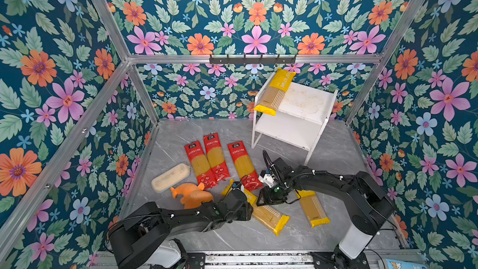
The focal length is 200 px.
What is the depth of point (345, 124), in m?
1.242
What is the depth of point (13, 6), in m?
0.509
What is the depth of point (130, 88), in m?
1.027
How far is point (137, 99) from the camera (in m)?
1.091
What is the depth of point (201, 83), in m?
1.076
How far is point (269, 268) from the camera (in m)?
0.750
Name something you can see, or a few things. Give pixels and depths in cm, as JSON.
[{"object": "aluminium base rail", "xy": [234, 259], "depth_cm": 77.0}, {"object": "white two-tier shelf", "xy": [303, 112], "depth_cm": 80.0}, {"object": "black hook rail", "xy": [261, 61], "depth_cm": 94.2}]
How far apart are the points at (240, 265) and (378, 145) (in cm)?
86.2
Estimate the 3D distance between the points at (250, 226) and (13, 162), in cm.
76.1
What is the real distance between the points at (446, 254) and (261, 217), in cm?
63.5
